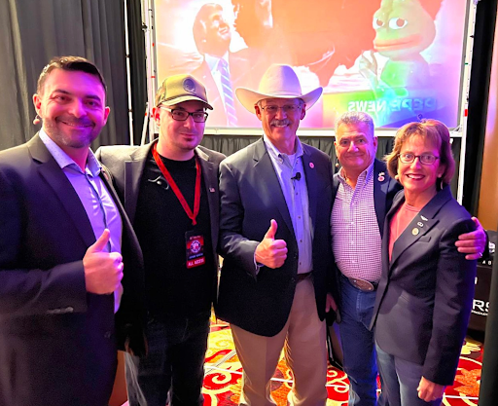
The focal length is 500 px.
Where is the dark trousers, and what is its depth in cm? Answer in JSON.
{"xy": [169, 363], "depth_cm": 198.1}
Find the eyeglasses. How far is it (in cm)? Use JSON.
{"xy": [186, 115], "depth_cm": 196.6}
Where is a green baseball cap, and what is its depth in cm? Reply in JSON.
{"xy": [181, 91], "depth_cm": 195.5}
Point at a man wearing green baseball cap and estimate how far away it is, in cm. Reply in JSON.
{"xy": [173, 241], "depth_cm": 191.3}
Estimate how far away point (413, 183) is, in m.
1.73
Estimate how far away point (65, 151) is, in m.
1.59
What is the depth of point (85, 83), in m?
1.61
